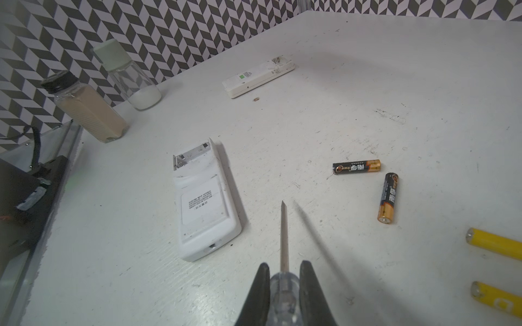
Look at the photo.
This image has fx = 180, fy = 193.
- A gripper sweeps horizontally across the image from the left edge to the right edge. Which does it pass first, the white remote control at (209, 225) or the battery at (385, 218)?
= the white remote control
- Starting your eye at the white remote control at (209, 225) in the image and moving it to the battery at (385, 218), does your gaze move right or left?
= right
